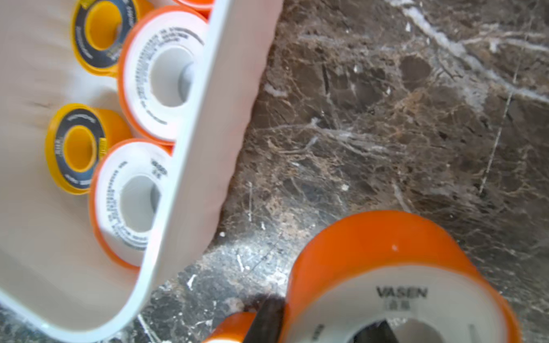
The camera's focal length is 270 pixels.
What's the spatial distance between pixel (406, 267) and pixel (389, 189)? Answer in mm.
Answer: 84
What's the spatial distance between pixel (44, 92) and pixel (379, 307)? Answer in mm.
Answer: 243
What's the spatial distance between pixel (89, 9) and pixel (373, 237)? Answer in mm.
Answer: 217
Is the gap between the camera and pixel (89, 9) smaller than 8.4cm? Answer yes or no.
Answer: No.
